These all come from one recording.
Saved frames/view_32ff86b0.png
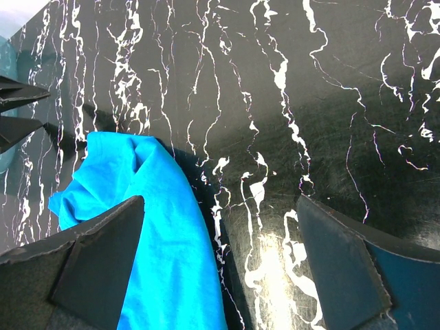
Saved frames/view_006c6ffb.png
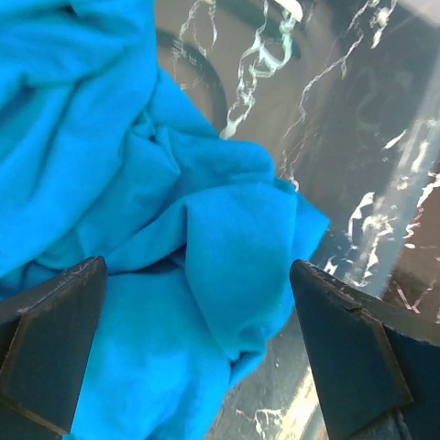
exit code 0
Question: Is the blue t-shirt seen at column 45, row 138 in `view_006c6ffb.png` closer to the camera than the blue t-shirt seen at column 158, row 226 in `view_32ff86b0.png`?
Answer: Yes.

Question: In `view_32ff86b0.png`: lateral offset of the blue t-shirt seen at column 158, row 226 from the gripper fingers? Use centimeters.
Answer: Left 5.8 cm.

